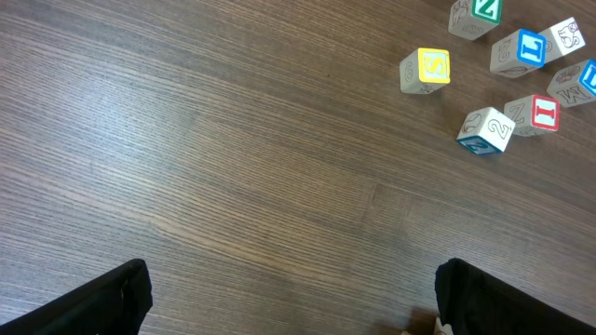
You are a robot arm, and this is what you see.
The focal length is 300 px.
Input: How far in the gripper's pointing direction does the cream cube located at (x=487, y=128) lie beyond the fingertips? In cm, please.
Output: 17.8cm
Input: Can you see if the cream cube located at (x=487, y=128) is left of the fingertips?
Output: No
